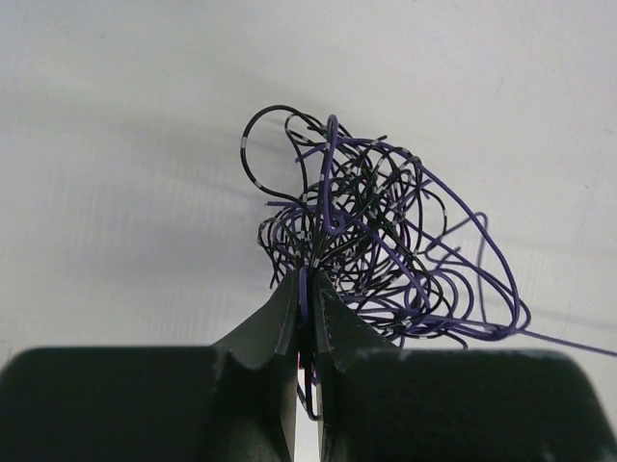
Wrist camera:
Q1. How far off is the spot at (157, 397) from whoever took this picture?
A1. 3.0cm.

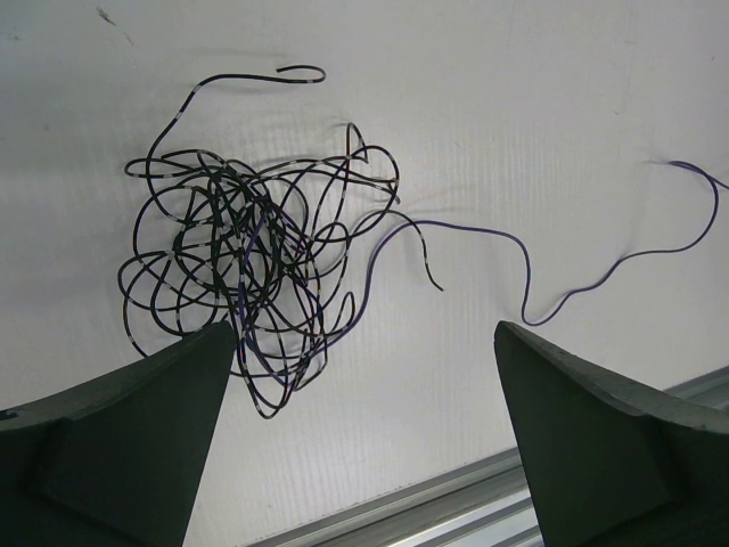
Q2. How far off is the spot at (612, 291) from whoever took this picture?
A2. 32.0cm.

